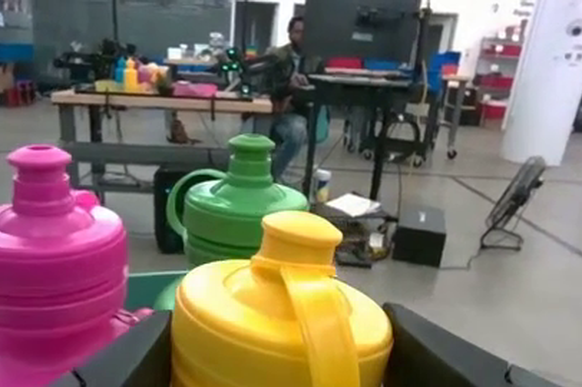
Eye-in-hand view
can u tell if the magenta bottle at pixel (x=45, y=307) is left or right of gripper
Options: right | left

left

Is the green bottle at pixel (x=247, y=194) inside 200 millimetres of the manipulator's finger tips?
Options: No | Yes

Yes

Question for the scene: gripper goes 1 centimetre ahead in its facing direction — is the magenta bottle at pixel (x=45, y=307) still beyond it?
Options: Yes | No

Yes

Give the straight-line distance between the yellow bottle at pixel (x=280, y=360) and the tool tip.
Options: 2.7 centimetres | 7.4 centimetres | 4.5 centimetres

2.7 centimetres

